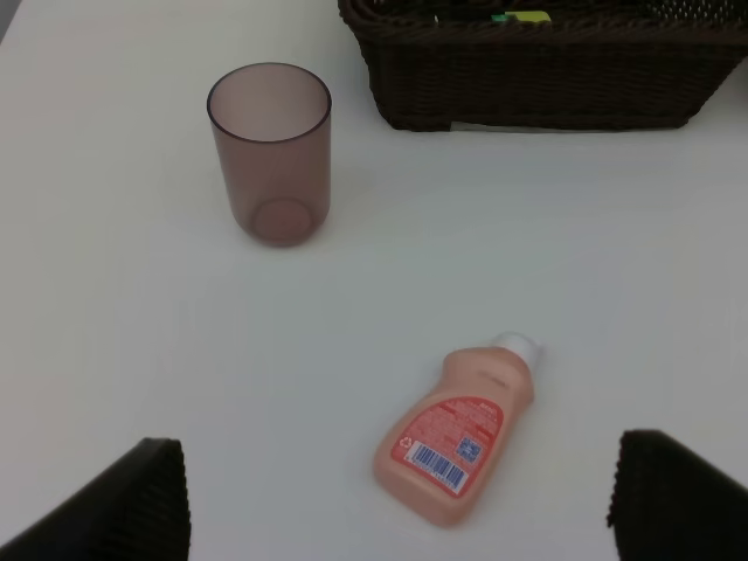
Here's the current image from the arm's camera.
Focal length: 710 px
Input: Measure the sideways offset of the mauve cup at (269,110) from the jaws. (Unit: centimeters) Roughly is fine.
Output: Approximately 7 cm left.
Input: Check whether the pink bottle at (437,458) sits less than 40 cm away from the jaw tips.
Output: Yes.
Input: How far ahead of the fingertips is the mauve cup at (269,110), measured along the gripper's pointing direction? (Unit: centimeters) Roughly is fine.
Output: 35 cm ahead.
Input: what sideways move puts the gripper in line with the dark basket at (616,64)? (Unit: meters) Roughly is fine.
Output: It's 0.16 m right.
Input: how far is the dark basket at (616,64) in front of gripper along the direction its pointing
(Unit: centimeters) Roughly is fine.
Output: Approx. 39 cm.
